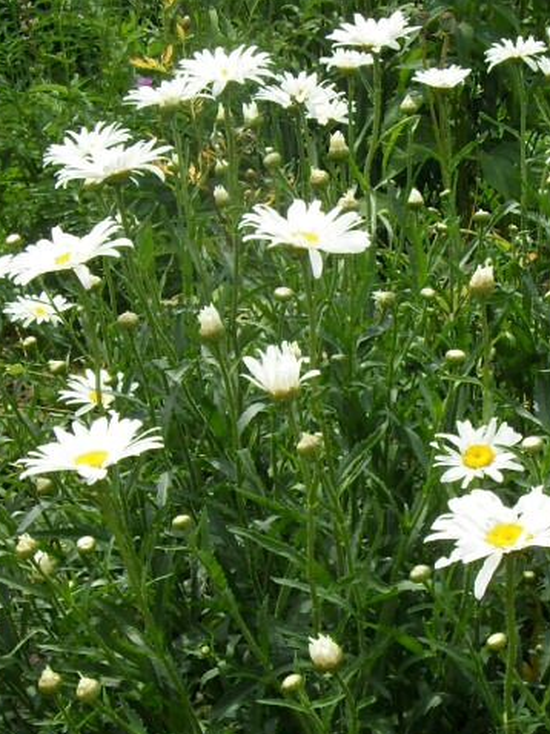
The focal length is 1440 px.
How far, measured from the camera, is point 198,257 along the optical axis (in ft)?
6.50

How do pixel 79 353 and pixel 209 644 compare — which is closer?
pixel 209 644

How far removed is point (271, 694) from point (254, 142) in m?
1.79

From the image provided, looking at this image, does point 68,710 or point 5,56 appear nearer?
point 68,710

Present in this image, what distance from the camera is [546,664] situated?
1.62 m

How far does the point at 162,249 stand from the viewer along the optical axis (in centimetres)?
255

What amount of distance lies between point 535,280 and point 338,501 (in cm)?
84

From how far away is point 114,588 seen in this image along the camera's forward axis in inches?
70.4

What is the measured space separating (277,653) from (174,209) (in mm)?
1884

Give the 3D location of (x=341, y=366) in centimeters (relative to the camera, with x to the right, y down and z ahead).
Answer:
(9, 0, 196)

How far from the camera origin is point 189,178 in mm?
2504

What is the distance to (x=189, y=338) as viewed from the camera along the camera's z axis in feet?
6.82

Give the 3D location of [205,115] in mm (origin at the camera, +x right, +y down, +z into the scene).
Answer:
(-144, -522, 3014)

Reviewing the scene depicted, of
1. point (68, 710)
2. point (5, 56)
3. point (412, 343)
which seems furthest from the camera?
point (5, 56)

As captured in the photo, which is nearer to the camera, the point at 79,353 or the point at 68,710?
the point at 68,710

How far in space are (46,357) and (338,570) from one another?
161 cm

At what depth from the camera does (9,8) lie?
3866 mm

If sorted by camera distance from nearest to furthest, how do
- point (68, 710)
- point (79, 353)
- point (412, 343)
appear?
point (68, 710) → point (412, 343) → point (79, 353)

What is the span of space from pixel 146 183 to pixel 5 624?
175cm

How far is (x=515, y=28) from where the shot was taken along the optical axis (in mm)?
3598

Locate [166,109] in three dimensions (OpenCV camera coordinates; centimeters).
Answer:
(-15, -35, 200)

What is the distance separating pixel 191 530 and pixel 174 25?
1.92 metres

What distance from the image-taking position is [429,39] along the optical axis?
3698mm
